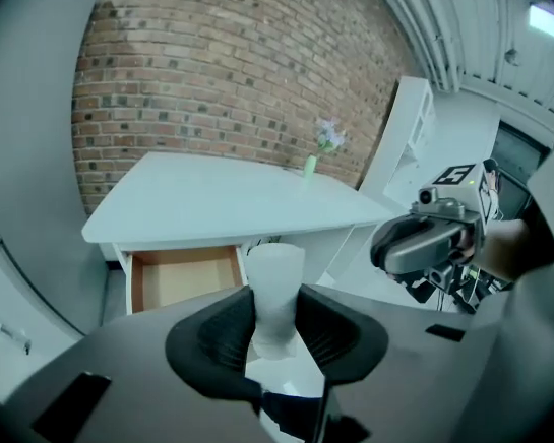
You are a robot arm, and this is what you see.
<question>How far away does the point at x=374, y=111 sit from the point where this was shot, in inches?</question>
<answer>~43.2 in</answer>
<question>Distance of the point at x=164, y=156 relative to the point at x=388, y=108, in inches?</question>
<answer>~78.5 in</answer>
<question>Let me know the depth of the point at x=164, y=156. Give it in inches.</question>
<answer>~22.0 in</answer>
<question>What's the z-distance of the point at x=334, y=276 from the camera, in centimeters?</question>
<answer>~120.0 cm</answer>
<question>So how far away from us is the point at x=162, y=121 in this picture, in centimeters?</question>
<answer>~52.3 cm</answer>
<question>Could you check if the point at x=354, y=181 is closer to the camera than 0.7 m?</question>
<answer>No</answer>
